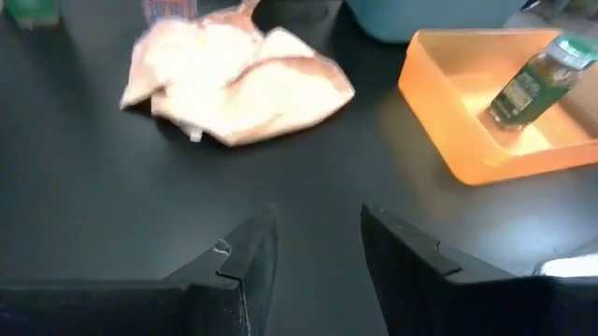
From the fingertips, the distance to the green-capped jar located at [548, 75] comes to 35.7 cm.
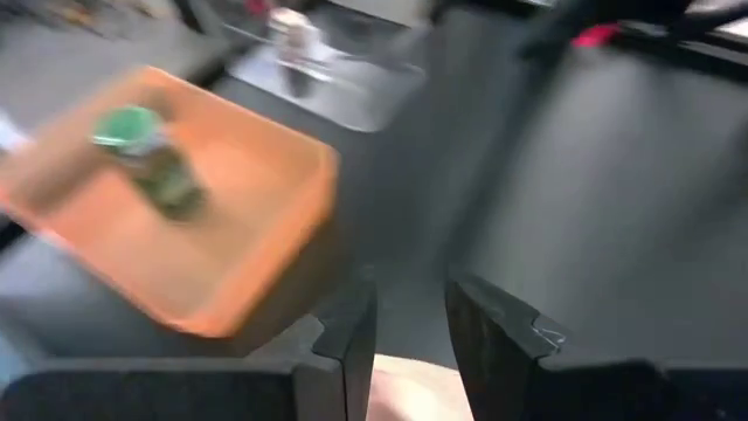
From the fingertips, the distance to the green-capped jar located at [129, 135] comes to 27.6 cm.
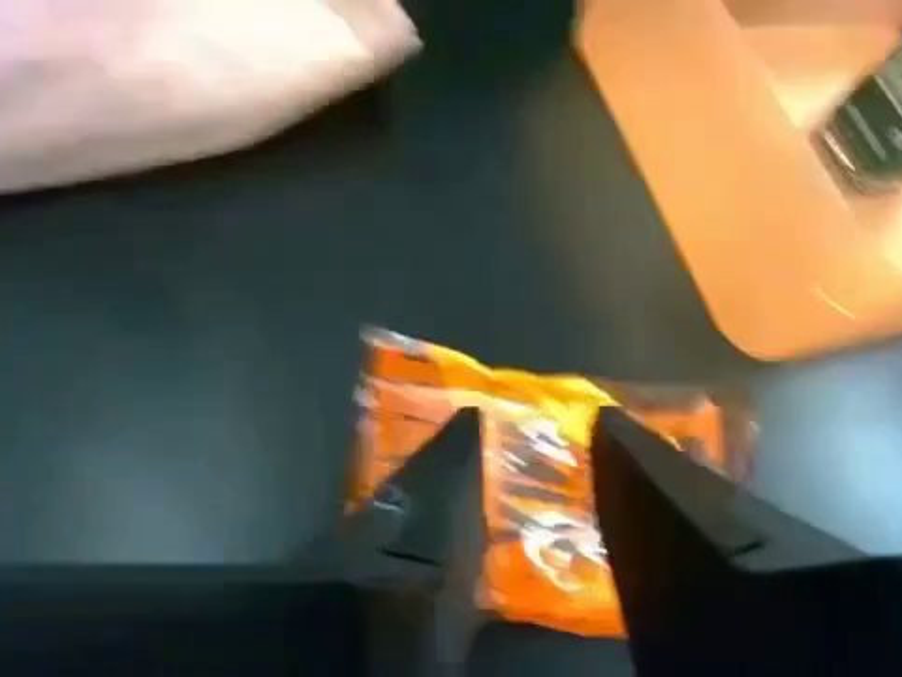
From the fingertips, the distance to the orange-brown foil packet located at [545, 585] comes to 5.0 cm.
